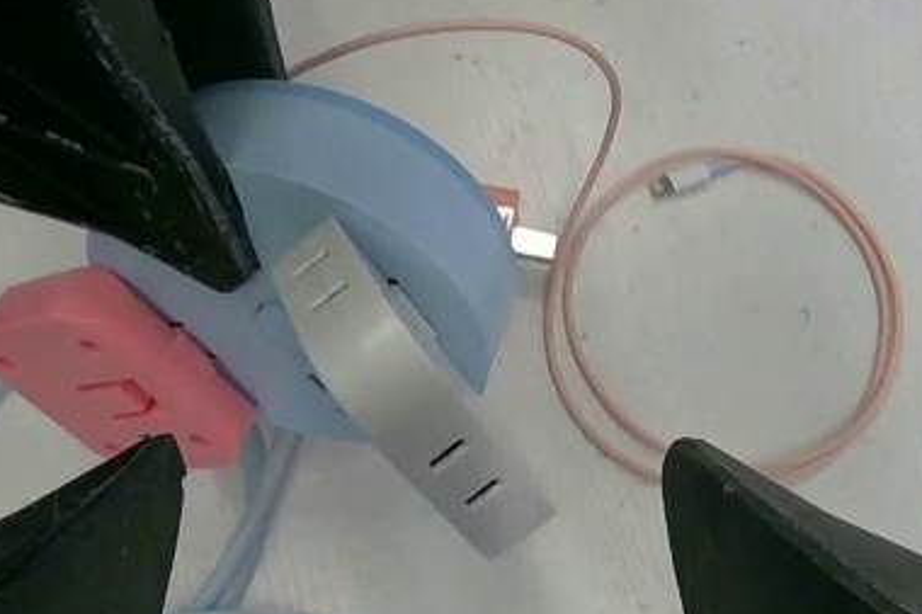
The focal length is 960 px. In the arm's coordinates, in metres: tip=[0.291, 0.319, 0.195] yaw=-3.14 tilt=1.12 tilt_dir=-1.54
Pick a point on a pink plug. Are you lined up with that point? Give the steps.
Pink plug: pixel (66, 338)
Where the gripper would land if lowered vertically: (425, 471)
Gap right in the image ≈ -0.087 m
Gap up in the image ≈ 0.037 m
Image right, in the arm's axes = (cos(yaw), sin(yaw)) = (cos(-3.14), sin(-3.14)) = (-1.000, -0.002)
Image up, in the arm's axes = (-sin(yaw), cos(yaw)) = (0.002, -1.000)
Move = gap right × image right + gap up × image up = -0.087 × (-1.000, -0.002) + 0.037 × (0.002, -1.000) = (0.087, -0.037) m
Goal = tip + move = (0.291, 0.319) + (0.087, -0.037) = (0.378, 0.282) m
Length of the move = √(0.087² + (-0.037)²) = 0.095 m
Lined up (within 0.02 m)? 0.095 ≥ 0.02, so no
